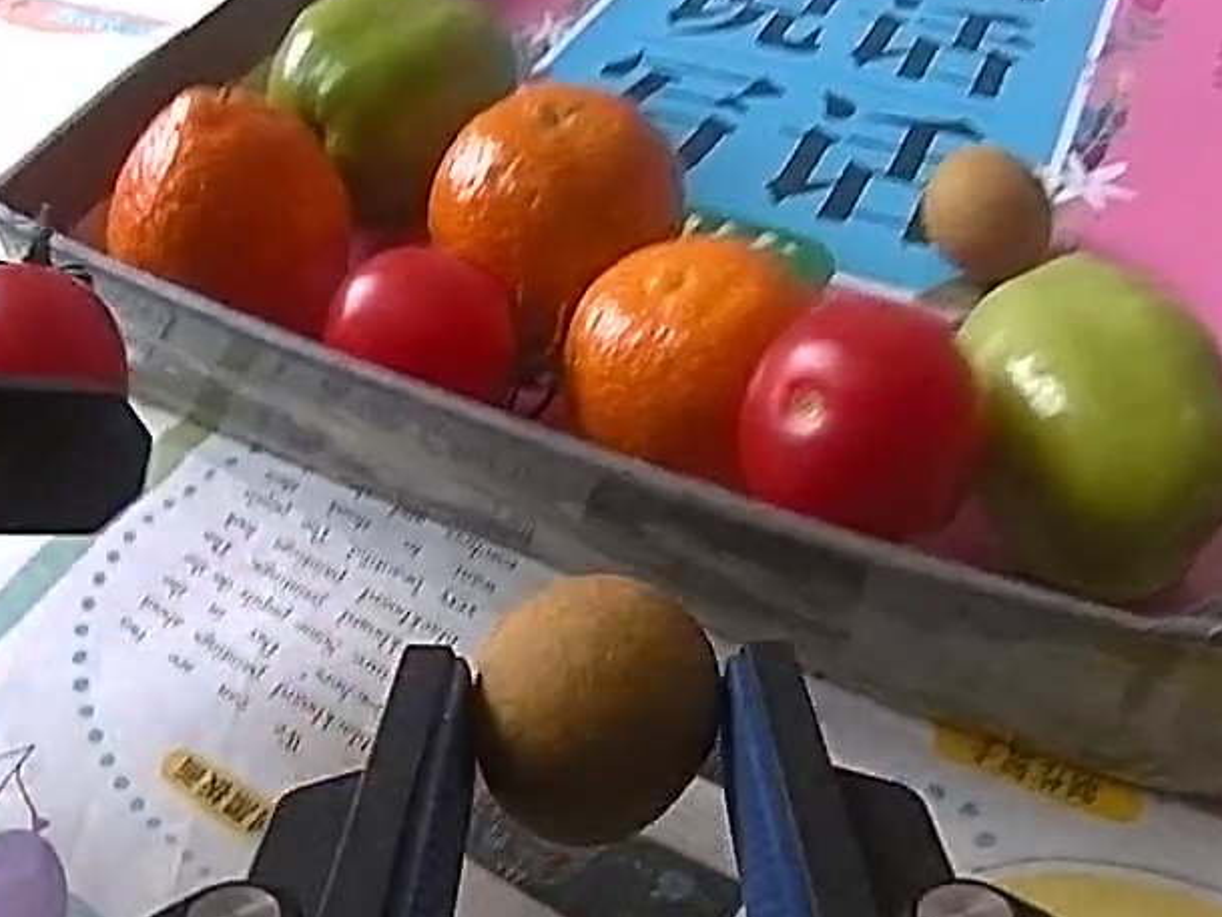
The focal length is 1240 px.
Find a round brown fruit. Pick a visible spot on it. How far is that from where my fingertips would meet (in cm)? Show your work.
Where the fingertips would meet: pixel (615, 701), depth ≈ 12.9 cm
Round brown fruit: pixel (590, 675), depth ≈ 11.3 cm
Forward = object depth − fingertip depth = 11.3 − 12.9 = -1.6 cm
Right of the fingertips ≈ -0.2 cm
Down from the fingertips ≈ -0.7 cm
Total distance = √(forward² + right² + down²) = √((-1.6)² + (-0.2)² + (-0.7)²) = 1.8 cm
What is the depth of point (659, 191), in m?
0.193
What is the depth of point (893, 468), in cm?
13.7
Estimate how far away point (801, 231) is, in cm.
22.6
